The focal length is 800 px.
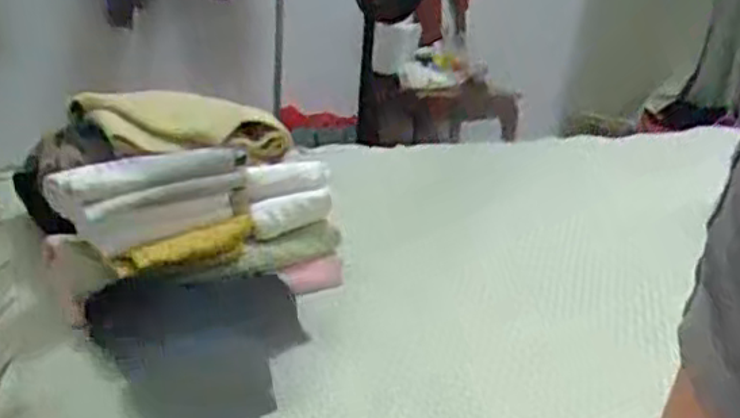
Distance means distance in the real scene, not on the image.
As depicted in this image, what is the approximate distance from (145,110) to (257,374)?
0.37m

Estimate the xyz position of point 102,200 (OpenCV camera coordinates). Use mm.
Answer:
(-283, -9, 844)

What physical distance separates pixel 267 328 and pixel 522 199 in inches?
30.73

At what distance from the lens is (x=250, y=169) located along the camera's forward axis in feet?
3.34

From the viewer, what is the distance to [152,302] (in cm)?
93.4

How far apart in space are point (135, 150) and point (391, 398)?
455 millimetres

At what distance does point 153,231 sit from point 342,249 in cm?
27.5

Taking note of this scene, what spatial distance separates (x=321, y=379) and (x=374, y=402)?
61 mm

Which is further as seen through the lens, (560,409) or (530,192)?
(530,192)

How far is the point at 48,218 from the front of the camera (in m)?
1.03

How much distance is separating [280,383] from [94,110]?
1.454 feet

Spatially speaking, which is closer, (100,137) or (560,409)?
(560,409)

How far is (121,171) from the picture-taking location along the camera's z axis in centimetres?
89.5

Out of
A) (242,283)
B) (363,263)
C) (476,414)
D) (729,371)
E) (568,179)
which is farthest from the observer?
(568,179)

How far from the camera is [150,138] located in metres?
1.02

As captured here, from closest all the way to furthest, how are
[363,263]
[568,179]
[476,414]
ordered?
[476,414] < [363,263] < [568,179]

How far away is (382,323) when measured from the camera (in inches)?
40.21

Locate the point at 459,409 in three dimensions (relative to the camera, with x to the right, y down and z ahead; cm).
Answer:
(9.3, 20.9, 83.5)

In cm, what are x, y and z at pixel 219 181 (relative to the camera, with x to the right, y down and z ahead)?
(-18.2, -3.3, 97.0)

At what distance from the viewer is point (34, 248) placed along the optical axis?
49.41 inches

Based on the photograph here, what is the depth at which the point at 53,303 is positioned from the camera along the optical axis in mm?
1031

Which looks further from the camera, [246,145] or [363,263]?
[363,263]

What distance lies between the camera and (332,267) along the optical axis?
43.40 inches
